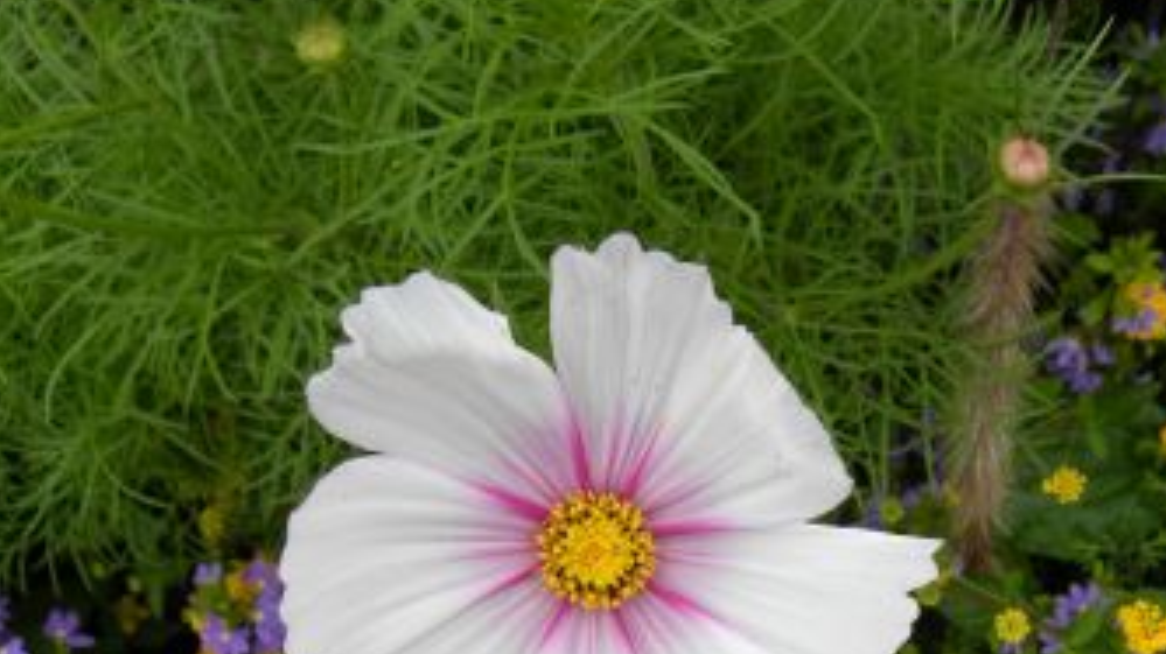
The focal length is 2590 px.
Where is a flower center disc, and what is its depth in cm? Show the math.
Position in the image: (597, 550)
Endpoints: (547, 515), (642, 589)
Size in pixels = √((642 − 547)² + (589 − 515)²) = 120 px
True size ≈ 1.5 cm
Depth = focal length × true size / size in pixels = 2590 × 1.5 / 120 = 32.4 cm
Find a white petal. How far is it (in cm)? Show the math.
Position in the image: (684, 396)
Endpoints: (554, 257), (796, 519)
Size in pixels = √((796 − 554)² + (519 − 257)²) = 357 px
True size ≈ 4.2 cm
Depth = focal length × true size / size in pixels = 2590 × 4.2 / 357 = 30.5 cm
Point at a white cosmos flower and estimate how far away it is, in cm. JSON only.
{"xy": [583, 564], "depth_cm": 32.4}
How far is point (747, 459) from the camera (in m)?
0.31
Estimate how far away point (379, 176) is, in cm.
35.8
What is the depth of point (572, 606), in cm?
33.0
